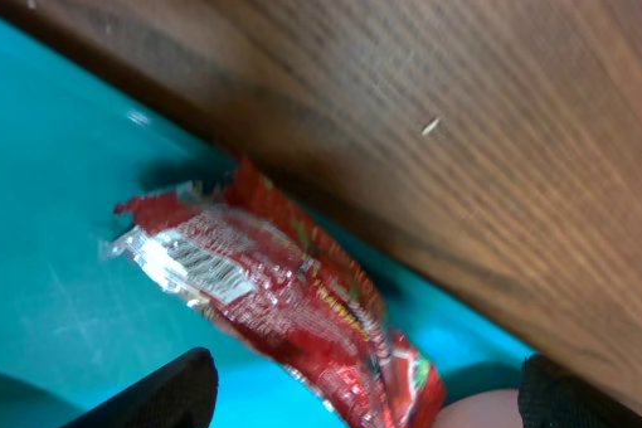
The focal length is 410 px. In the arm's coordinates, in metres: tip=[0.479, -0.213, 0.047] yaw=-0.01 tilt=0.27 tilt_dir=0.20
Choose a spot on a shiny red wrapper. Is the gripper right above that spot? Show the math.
Shiny red wrapper: at (281, 312)
Spot straight below the gripper: (345, 314)
Offset right in the picture ≈ -0.017 m
Offset up in the picture ≈ 0.003 m
Picture right, in the arm's axes = (cos(yaw), sin(yaw)) = (cos(-0.01), sin(-0.01)) = (1.000, -0.010)
Picture up, in the arm's axes = (-sin(yaw), cos(yaw)) = (0.010, 1.000)
Move = offset right · picture right + offset up · picture up = -0.017 · (1.000, -0.010) + 0.003 · (0.010, 1.000) = (-0.017, 0.003) m
Target = tip + move = (0.479, -0.213) + (-0.017, 0.003) = (0.462, -0.210) m
Length of the move = √((-0.017)² + 0.003²) = 0.017 m
Lined up (within 0.02 m)? 0.017 < 0.02, so yes
